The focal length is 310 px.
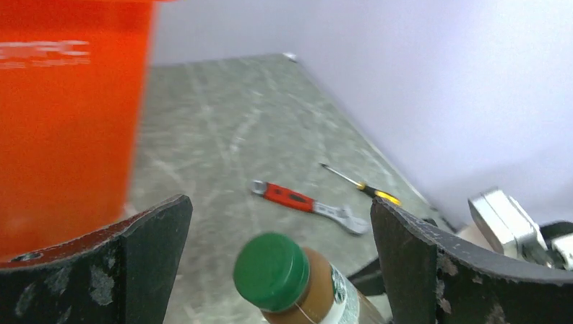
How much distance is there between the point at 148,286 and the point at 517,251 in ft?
0.720

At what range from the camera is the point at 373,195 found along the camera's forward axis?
2.314ft

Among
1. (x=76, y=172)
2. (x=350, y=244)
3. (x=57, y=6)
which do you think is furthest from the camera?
(x=350, y=244)

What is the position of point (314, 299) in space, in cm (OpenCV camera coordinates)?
(1.6, 7.7, 17.4)

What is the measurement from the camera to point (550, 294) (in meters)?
0.045

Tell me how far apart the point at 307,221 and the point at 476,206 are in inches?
15.82

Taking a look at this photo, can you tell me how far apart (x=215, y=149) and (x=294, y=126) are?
0.725 feet

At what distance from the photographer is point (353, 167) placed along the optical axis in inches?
29.85

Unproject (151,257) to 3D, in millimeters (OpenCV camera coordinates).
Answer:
(-47, 33, 108)

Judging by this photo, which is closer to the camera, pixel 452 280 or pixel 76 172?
pixel 452 280

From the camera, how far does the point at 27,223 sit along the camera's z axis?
1.143 feet

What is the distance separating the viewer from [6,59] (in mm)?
202

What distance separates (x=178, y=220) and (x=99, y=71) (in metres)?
0.180

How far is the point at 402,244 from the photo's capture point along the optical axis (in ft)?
0.344

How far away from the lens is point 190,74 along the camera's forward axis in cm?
73.6

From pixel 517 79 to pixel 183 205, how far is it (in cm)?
72.3

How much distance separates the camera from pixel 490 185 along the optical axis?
27.94 inches

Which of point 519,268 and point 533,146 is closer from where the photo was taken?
point 519,268

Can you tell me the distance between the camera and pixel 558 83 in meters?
0.572

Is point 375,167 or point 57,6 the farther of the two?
point 375,167

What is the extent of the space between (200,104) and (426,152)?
0.570 metres

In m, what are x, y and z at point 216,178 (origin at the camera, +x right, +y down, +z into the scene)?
(-0.130, 0.031, 0.582)

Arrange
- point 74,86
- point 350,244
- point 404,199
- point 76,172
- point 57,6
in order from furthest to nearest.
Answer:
point 404,199
point 350,244
point 76,172
point 74,86
point 57,6
